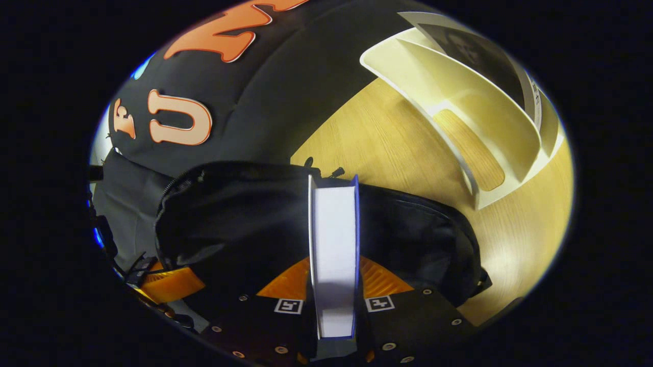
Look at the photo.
Depth estimate for the blue-covered book located at (334, 255), please. [millimetres] Roughly is fine. Just the number. 115
Depth estimate for the surface at (327, 220), please. [millimetres] Roughly is fine. Just the number. 122
Depth estimate for the surface at (225, 96), please. [millimetres] Roughly is fine. Just the number. 350
Depth estimate for the surface at (212, 137), please. [millimetres] Roughly is fine. Just the number. 500
Depth estimate for the surface at (265, 143), please. [millimetres] Roughly is fine. Just the number. 622
Depth estimate for the surface at (326, 73), please. [millimetres] Roughly is fine. Just the number. 365
Which is the more faraway one, the surface at (369, 95) or the surface at (320, 139)? surface at (320, 139)
